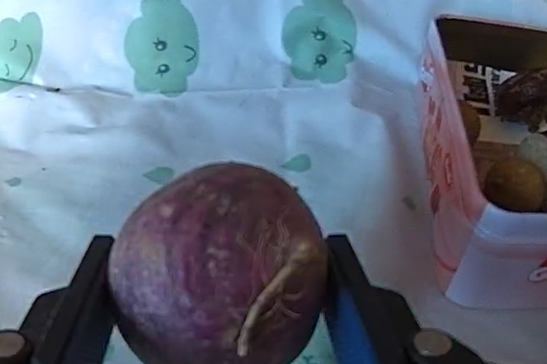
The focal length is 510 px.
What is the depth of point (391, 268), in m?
0.179
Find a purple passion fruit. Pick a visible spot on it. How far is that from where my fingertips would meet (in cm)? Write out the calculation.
Where the fingertips would meet: at (217, 251), depth ≈ 13.1 cm
Purple passion fruit: at (219, 287), depth ≈ 8.6 cm
Ahead = object depth - fingertip depth = 8.6 - 13.1 = -4.5 cm
Right of the fingertips ≈ 0.0 cm
Down from the fingertips ≈ -0.5 cm
Straight-line distance = √(ahead² + right² + down²) = √((-4.5)² + 0.0² + (-0.5)²) = 4.5 cm
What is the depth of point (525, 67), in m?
0.259
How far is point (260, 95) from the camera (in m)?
0.275
